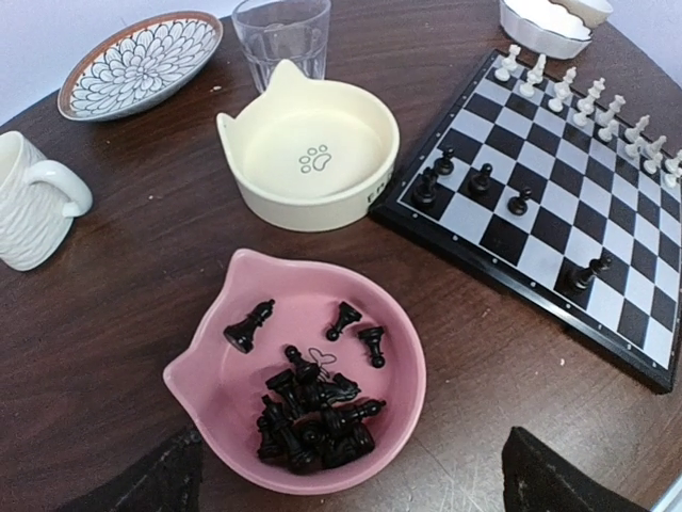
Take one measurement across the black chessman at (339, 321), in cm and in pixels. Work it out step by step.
Physical size ≈ 2.3 cm
Opposite edges: (326, 335), (353, 308)
Size in pixels = √((353 - 326)² + (335 - 308)²) = 38 px
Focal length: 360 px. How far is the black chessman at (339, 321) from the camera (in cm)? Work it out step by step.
Depth = focal length × physical size / size in pixels = 360 × 2.3 / 38 = 21.8 cm
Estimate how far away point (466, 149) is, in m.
0.272
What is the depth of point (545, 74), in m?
0.331
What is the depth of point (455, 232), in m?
0.240
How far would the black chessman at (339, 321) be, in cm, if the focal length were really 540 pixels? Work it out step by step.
Depth = focal length × physical size / size in pixels = 540 × 2.3 / 38 = 32.7 cm
